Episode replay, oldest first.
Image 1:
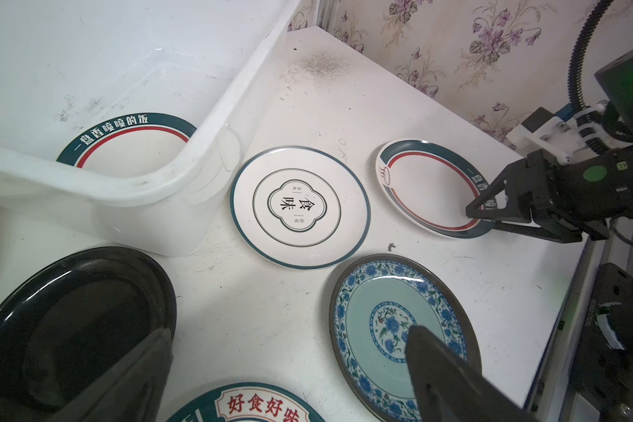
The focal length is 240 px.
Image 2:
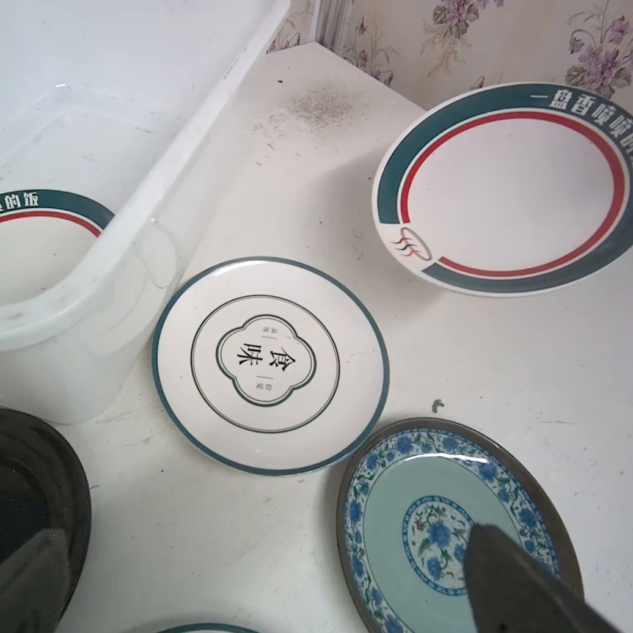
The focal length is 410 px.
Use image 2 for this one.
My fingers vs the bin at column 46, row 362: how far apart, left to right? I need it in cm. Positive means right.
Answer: -10.8
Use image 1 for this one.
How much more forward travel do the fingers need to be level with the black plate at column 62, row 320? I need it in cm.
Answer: 9.2
